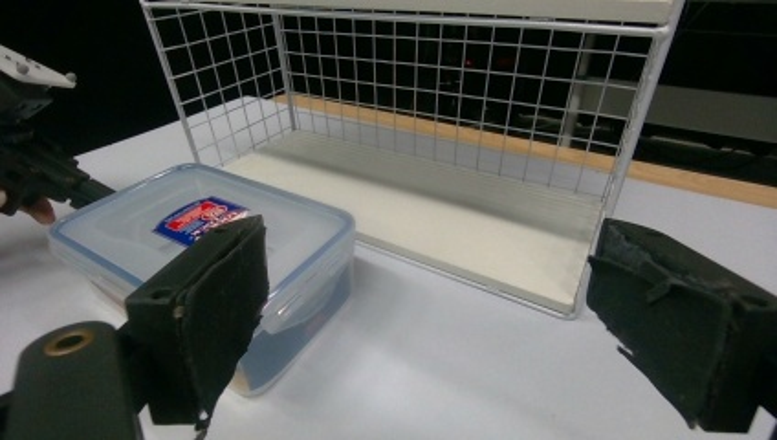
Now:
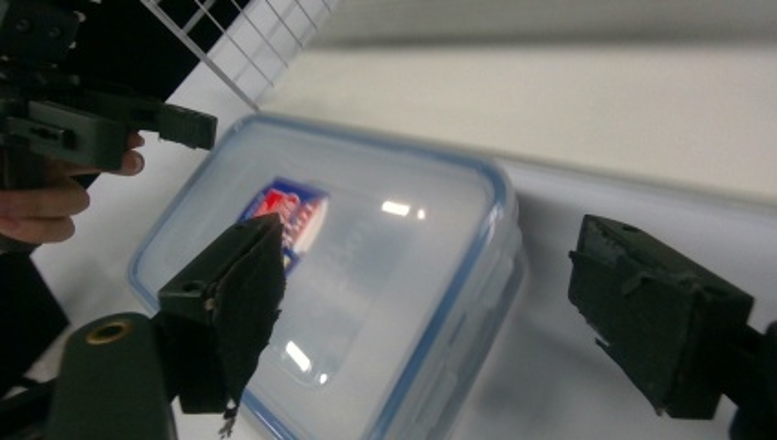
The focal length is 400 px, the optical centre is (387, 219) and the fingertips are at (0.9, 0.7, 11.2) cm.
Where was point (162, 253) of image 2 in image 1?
[93, 222]
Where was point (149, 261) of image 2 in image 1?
[78, 225]
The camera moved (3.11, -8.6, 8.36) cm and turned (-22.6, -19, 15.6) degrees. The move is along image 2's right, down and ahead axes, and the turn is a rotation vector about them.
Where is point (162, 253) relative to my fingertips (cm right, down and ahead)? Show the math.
Same point in image 1: (93, 222)
Lens distortion: small
With the camera's turn undone = (93, 222) rotated by (22.6, 19, -15.6) degrees = (245, 125)
Shift in y = 125 - 253 = -128 px
Pixels from centre = 125 - 219 = -94 px
Depth = (focal length * move down - pixels from centre * move ahead) / shift = (400 * (-8.6) - (-94) * 8.36) / (-128) = (-3440 - (-785.84)) / (-128) = -2654.16 / (-128) = 20.7 cm
Right of the camera ≈ -11.8 cm
Down from the camera ≈ 1.8 cm
Offset = (right, down, depth) - fingertips = (-11.8, 1.8, 20.7) - (0.9, 0.7, 11.2) = (-12.7, 1.1, 9.5) cm
Is that point where the fingertips would close? no
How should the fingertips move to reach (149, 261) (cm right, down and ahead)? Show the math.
Same point in image 1: (78, 225)
Lens distortion: small
With the camera's turn undone = (78, 225) rotated by (22.6, 19, -15.6) degrees = (236, 131)
Shift in y = 131 - 261 = -130 px
Pixels from centre = 131 - 219 = -88 px
Depth = (focal length * move down - pixels from centre * move ahead) / shift = (400 * (-8.6) - (-88) * 8.36) / (-130) = (-3440 - (-735.68)) / (-130) = -2704.32 / (-130) = 20.8 cm
Right of the camera = (x - centre x) * depth / focal length = (149 - 387) * 20.8 / 400 = -12.4 cm
Down from the camera = (y - centre y) * depth / focal length = (261 - 219) * 20.8 / 400 = 2.2 cm
Offset = (right, down, depth) - fingertips = (-12.4, 2.2, 20.8) - (0.9, 0.7, 11.2) = (-13.3, 1.5, 9.6) cm
Is that point where the fingertips would close? no
